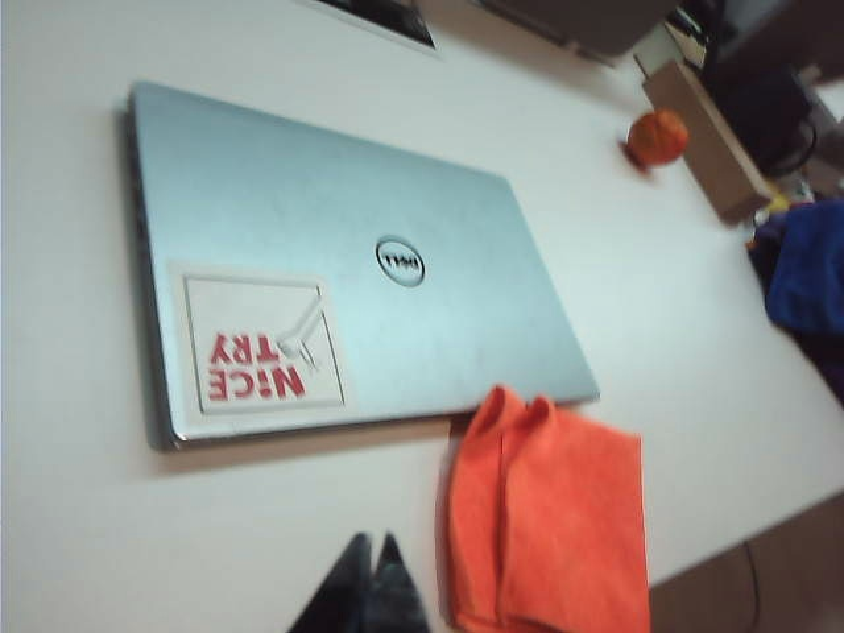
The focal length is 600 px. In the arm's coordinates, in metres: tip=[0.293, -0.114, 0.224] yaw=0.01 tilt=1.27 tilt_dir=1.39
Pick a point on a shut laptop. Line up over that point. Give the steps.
Shut laptop: pixel (331, 252)
Going straight down, the gripper lands: below the image
Gap right in the image ≈ 0.038 m
Gap up in the image ≈ 0.246 m
Image right, in the arm's axes = (cos(yaw), sin(yaw)) = (cos(0.01), sin(0.01)) = (1.000, 0.010)
Image up, in the arm's axes = (-sin(yaw), cos(yaw)) = (-0.010, 1.000)
Move = gap right × image right + gap up × image up = 0.038 × (1.000, 0.010) + 0.246 × (-0.010, 1.000) = (0.036, 0.246) m
Goal = tip + move = (0.293, -0.114) + (0.036, 0.246) = (0.329, 0.132) m
Distance to move = √(0.036² + 0.246²) = 0.249 m
Lined up already (within 0.02 m)? 0.249 ≥ 0.02, so no
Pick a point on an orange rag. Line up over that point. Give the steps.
Orange rag: pixel (547, 521)
Going straight down, the gripper lands: below the image
Gap right in the image ≈ 0.214 m
Gap up in the image ≈ 0.118 m
Image right, in the arm's axes = (cos(yaw), sin(yaw)) = (cos(0.01), sin(0.01)) = (1.000, 0.010)
Image up, in the arm's axes = (-sin(yaw), cos(yaw)) = (-0.010, 1.000)
Move = gap right × image right + gap up × image up = 0.214 × (1.000, 0.010) + 0.118 × (-0.010, 1.000) = (0.213, 0.120) m
Goal = tip + move = (0.293, -0.114) + (0.213, 0.120) = (0.506, 0.006) m
Distance to move = √(0.213² + 0.120²) = 0.244 m
Lined up already (within 0.02 m)? 0.244 ≥ 0.02, so no
